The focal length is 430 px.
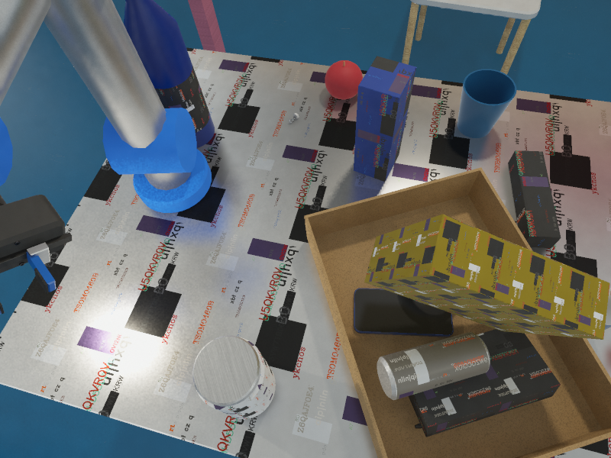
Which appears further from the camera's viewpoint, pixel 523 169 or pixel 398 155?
pixel 398 155

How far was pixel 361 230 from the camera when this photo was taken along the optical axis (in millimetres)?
733

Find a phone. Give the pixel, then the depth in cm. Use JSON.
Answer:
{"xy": [398, 315], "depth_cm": 64.9}

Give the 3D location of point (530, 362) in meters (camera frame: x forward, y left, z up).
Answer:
(0.563, -0.297, -0.177)

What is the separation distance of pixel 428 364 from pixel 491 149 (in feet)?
1.544

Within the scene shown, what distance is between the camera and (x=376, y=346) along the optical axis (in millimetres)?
636

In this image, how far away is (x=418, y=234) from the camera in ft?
1.501

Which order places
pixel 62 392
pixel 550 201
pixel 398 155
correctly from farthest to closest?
pixel 398 155 → pixel 550 201 → pixel 62 392

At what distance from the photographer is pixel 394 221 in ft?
2.420

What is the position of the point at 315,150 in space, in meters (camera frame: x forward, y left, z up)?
(0.829, -0.019, 0.152)

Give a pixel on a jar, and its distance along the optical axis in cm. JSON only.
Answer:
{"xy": [234, 377], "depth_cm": 50.1}

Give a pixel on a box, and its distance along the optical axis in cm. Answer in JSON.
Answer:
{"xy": [489, 388], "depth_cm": 54.7}

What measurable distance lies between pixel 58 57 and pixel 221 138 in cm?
184.6

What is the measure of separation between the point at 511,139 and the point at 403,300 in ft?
1.312

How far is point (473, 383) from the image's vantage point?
55.5 cm

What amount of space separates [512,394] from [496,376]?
1.04 inches

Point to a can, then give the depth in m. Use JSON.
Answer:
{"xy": [432, 365], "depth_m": 0.518}

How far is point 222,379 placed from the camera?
0.501 meters

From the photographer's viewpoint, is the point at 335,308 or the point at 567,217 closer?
the point at 335,308

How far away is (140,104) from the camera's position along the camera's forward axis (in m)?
0.599

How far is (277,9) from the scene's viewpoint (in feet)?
7.402
